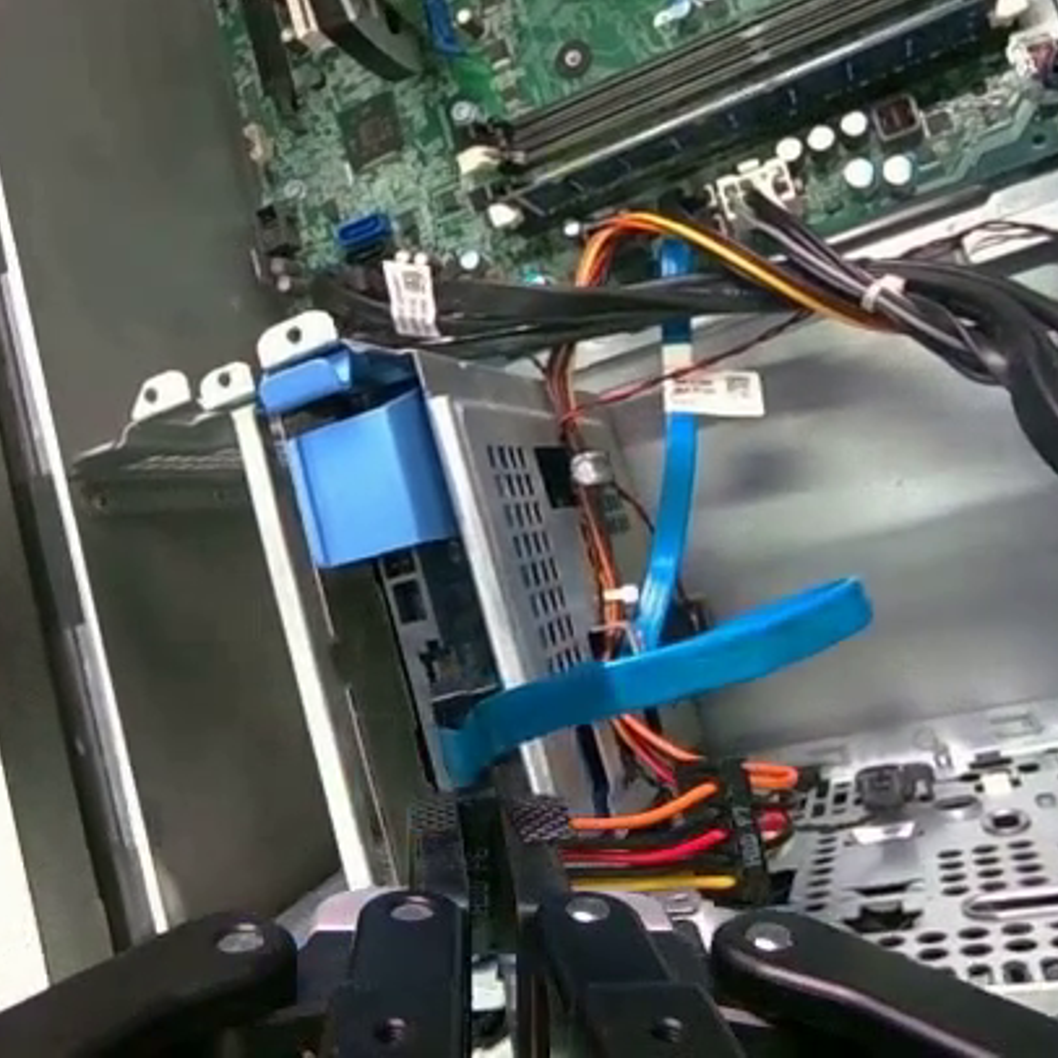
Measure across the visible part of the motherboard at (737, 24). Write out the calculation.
Physical span ≈ 26.5 cm
Endpoints: (227, 51), (1052, 8)
Span in the image = √((1052 - 227)² + (51 - 8)²) = 826 px
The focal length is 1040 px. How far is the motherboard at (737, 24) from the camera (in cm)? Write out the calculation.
Distance from the camera = focal length × physical span / span in the image = 1040 × 26.5 / 826 = 33.4 cm
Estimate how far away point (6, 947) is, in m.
0.446
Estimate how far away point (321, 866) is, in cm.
28.4
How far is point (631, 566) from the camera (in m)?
0.276
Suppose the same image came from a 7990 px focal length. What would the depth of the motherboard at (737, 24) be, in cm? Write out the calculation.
Distance from the camera = focal length × physical span / span in the image = 7990 × 26.5 / 826 = 256.3 cm
